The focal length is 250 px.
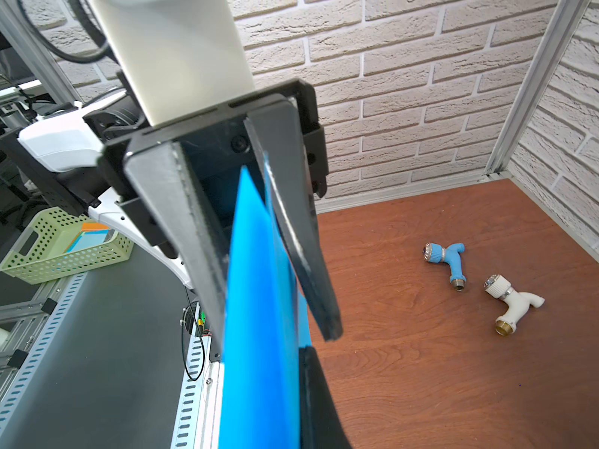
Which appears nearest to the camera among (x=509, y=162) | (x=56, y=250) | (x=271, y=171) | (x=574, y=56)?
(x=271, y=171)

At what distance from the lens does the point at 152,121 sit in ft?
0.369

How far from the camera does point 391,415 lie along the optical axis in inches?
15.71

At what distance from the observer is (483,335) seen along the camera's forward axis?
0.448m

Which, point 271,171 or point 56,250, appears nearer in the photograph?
point 271,171

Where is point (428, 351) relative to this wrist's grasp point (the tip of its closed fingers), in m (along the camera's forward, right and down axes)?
(0.351, 0.227, 0.160)

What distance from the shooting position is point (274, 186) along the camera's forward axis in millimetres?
85

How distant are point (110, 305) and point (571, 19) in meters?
1.144

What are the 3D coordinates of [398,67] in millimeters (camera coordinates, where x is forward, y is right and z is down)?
(547, 217, -321)

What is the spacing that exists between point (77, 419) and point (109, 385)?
0.062m

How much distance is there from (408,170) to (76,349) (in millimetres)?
923

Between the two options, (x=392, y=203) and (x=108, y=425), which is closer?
(x=108, y=425)

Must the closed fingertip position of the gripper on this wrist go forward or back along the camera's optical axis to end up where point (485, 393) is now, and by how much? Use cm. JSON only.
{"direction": "forward", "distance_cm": 30.2}

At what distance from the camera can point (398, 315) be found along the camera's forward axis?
49.3 centimetres

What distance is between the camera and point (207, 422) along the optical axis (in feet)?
1.418

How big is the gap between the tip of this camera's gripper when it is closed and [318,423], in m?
0.032

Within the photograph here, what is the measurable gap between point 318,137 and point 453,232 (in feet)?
1.956

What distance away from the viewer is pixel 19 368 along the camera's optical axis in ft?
1.793

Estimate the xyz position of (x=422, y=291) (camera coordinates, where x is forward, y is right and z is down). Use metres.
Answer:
(0.516, 0.251, 0.127)

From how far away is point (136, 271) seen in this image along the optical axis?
0.666m

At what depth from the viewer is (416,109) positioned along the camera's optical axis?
0.614 meters

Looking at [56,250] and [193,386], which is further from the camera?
[56,250]

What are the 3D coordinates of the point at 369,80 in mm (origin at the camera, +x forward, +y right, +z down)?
(560, 157, -302)

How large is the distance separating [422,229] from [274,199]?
61.3cm

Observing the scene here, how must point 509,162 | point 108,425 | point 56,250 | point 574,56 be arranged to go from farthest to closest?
point 56,250 → point 509,162 → point 574,56 → point 108,425

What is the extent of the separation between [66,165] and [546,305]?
29.28 inches

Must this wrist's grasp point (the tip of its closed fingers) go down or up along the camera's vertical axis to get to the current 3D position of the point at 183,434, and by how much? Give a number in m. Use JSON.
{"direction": "down", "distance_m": 0.279}
